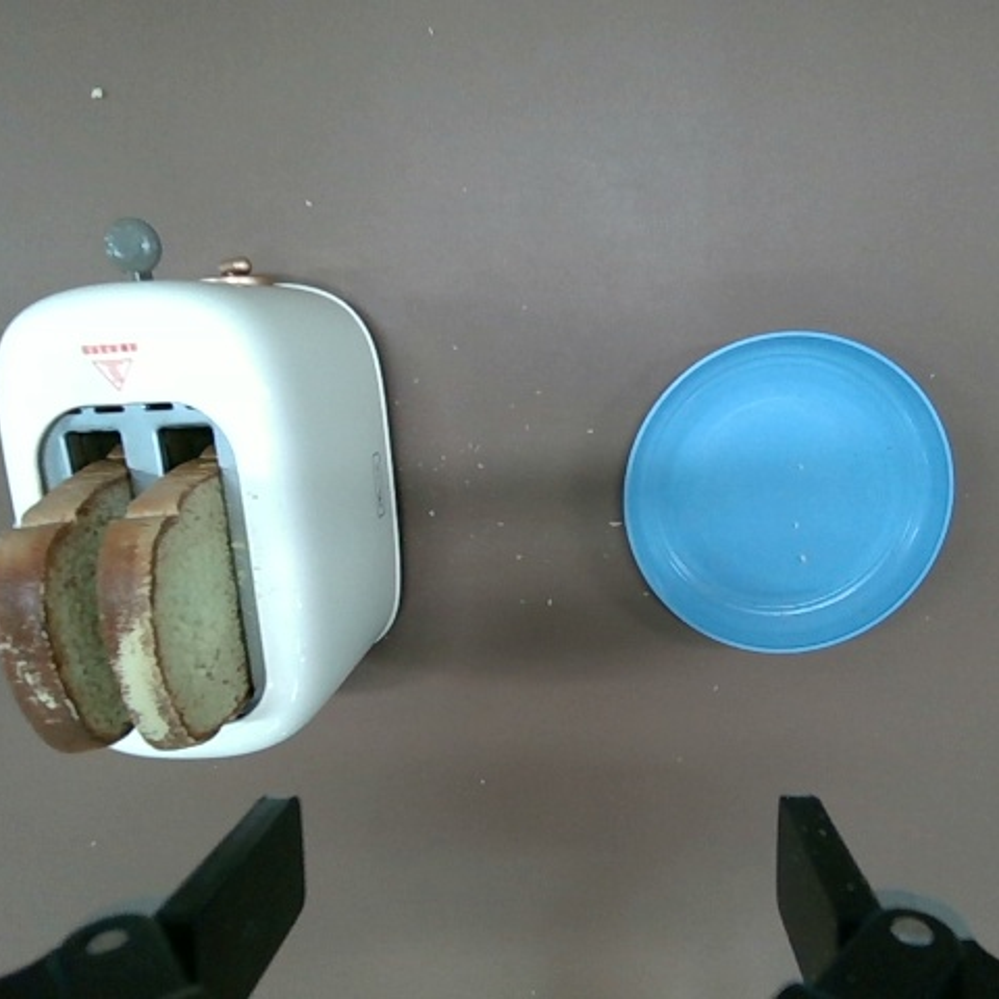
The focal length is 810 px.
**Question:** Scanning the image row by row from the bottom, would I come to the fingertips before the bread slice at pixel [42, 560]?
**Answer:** Yep

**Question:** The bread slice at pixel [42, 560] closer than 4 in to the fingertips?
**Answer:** Nope

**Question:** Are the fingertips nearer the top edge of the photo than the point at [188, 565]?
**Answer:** Nope

